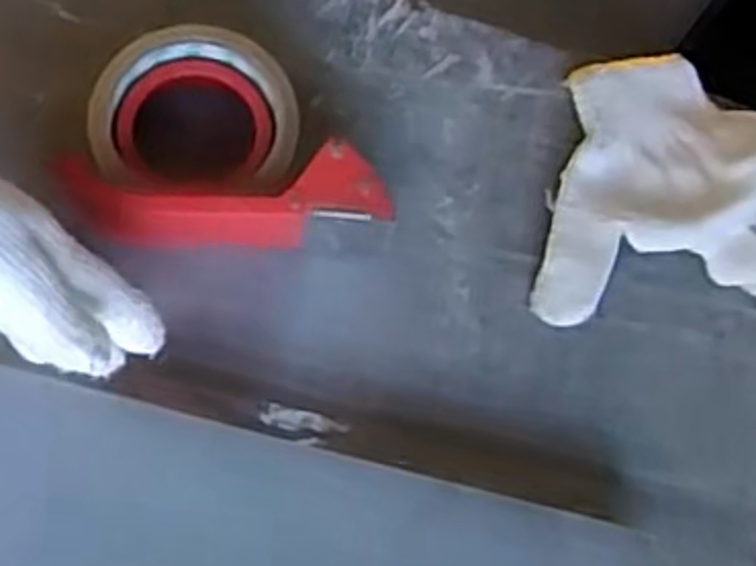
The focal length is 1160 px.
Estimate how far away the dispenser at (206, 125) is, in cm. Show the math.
Opposite edges: (60, 181), (384, 181)
True size ≈ 14.9 cm
Size in pixels = 384 - 60 = 324 px
Distance from the camera = focal length · true size / size in pixels = 1160 · 14.9 / 324 = 53.3 cm
